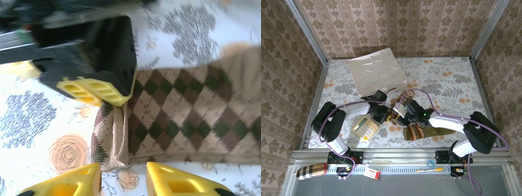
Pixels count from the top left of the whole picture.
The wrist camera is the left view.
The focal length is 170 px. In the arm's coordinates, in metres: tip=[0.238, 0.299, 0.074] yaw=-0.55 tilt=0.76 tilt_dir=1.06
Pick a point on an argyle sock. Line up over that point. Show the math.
Argyle sock: pixel (177, 119)
Where the gripper would land: (126, 167)
Gap right in the image ≈ 0.046 m
Gap up in the image ≈ 0.040 m
Image right, in the arm's axes = (cos(yaw), sin(yaw)) = (cos(-0.55), sin(-0.55)) = (0.853, -0.523)
Image up, in the arm's axes = (-sin(yaw), cos(yaw)) = (0.523, 0.853)
Move = gap right × image right + gap up × image up = 0.046 × (0.853, -0.523) + 0.040 × (0.523, 0.853) = (0.060, 0.010) m
Target = tip + move = (0.238, 0.299) + (0.060, 0.010) = (0.298, 0.309) m
Length of the move = √(0.060² + 0.010²) = 0.061 m
Lined up before moving (within 0.02 m)? 0.061 ≥ 0.02, so no
